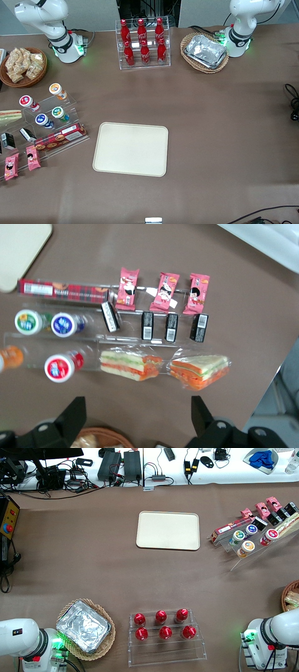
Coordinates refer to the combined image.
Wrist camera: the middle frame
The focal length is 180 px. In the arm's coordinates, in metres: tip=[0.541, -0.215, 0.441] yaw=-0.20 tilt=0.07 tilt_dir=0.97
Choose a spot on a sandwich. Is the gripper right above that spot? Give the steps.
Sandwich: at (200, 371)
Where the gripper would land: (144, 356)
Error right in the image ≈ 0.109 m
Error up in the image ≈ -0.030 m
Image right, in the arm's axes = (cos(yaw), sin(yaw)) = (cos(-0.20), sin(-0.20)) = (0.980, -0.199)
Image up, in the arm's axes = (-sin(yaw), cos(yaw)) = (0.199, 0.980)
Move = error right · image right + error up · image up = 0.109 · (0.980, -0.199) + (-0.030) · (0.199, 0.980) = (0.101, -0.051) m
Target = tip + move = (0.541, -0.215) + (0.101, -0.051) = (0.642, -0.266) m
Length of the move = √(0.101² + (-0.051)²) = 0.113 m
Lined up (within 0.02 m)? 0.113 ≥ 0.02, so no
